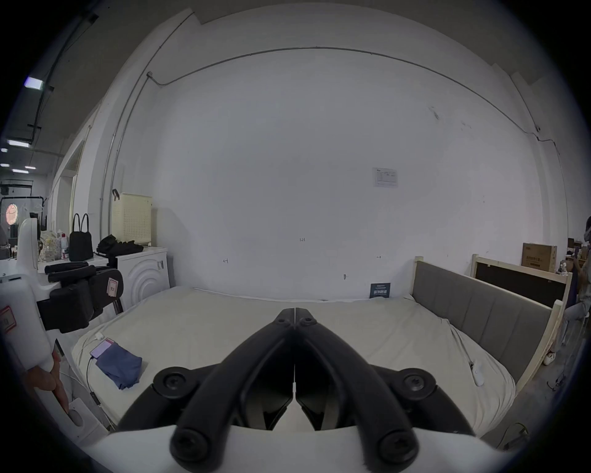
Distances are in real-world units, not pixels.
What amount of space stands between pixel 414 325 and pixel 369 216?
0.85 metres

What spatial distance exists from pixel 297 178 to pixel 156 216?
1.54 m

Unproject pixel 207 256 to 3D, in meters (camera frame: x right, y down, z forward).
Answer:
(-0.779, 0.174, 1.425)

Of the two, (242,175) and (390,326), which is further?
(242,175)

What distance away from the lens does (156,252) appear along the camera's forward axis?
47.12 inches

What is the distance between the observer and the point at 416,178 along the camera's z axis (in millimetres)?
1220

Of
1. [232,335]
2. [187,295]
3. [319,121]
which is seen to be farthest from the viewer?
[319,121]

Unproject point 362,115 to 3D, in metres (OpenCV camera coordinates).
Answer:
(0.597, -1.076, 1.237)

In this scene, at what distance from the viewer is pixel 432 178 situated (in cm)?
120.1

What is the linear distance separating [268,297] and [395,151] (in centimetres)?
165.0

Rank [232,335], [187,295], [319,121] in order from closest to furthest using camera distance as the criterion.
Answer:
[232,335], [187,295], [319,121]

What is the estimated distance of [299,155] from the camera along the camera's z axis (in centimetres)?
131.1

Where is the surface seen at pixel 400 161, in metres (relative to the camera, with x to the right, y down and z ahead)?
(0.893, -0.641, 1.229)

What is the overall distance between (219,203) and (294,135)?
85.5 centimetres

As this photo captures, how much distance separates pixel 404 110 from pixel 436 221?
3.634ft

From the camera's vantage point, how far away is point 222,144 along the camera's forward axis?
4.500ft

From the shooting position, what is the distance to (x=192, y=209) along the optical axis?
1425mm

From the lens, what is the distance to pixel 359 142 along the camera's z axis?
49.51 inches

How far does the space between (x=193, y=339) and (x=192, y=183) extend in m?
1.34

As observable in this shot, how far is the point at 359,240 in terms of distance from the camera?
51.02 inches

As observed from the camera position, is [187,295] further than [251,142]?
No

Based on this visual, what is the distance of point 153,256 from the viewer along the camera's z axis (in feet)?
3.82
